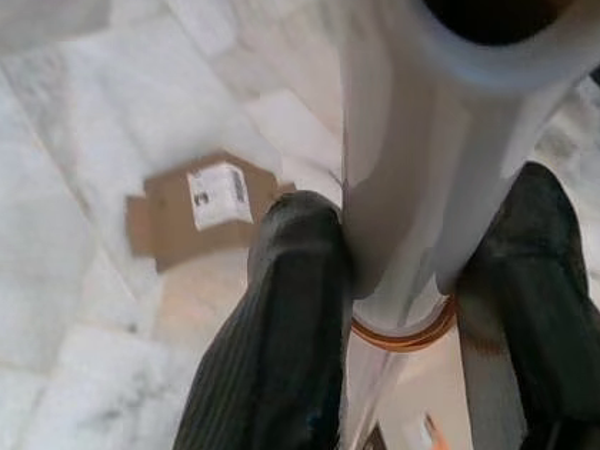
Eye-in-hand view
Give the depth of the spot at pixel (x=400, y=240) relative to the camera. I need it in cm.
~7.4 cm.

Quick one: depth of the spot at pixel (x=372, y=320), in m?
~0.101 m.

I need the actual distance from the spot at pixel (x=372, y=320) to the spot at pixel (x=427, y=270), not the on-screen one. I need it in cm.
~2.4 cm.

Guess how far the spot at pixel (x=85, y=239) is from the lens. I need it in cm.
~83.8 cm.

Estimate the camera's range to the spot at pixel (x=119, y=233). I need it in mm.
~849 mm.

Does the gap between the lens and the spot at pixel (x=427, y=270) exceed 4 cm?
Yep.

